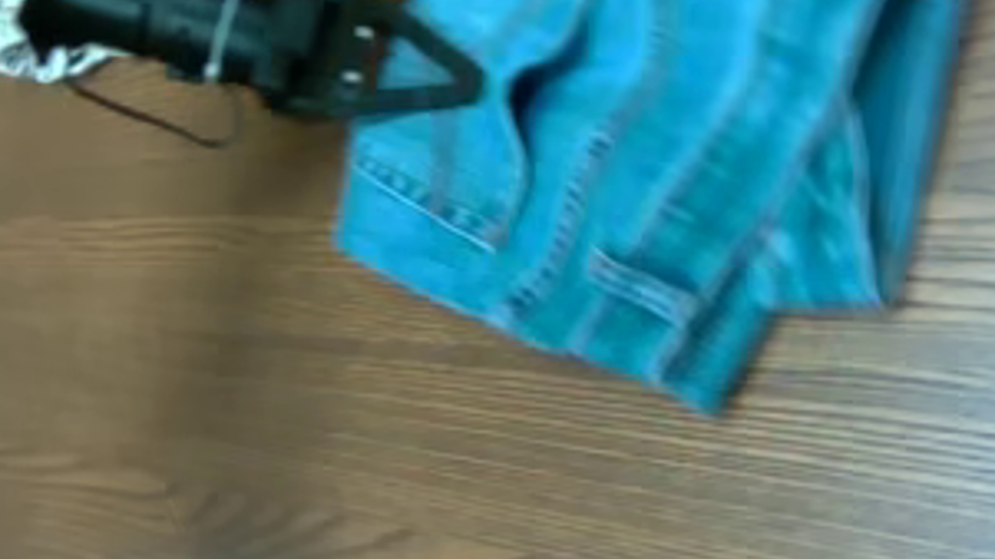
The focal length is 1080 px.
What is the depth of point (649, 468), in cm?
45.7
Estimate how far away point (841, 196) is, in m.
0.400
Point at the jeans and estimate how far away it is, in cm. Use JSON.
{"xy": [705, 14], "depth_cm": 42.7}
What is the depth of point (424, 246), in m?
0.507
